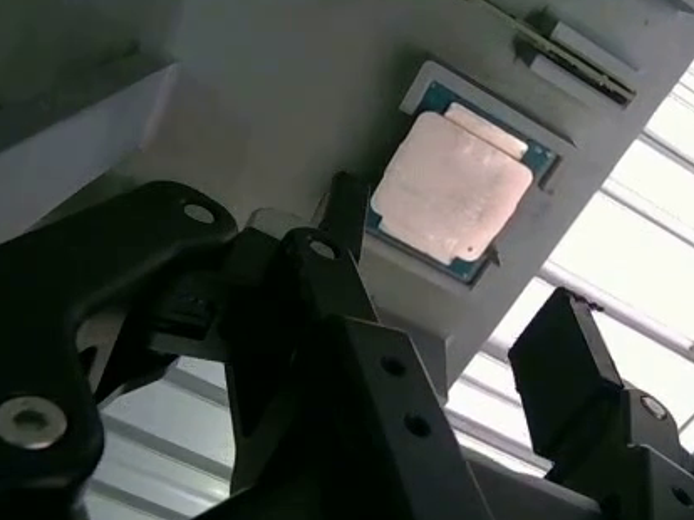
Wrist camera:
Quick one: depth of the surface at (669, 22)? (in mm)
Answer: Close to 198 mm.
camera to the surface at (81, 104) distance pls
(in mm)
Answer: About 169 mm from the camera.
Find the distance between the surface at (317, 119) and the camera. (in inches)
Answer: Roughly 8.8 in.
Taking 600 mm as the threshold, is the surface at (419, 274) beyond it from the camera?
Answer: No.
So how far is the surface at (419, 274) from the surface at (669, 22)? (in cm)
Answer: 11.2 cm or so.
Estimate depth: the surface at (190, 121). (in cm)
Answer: It's about 22.9 cm away.
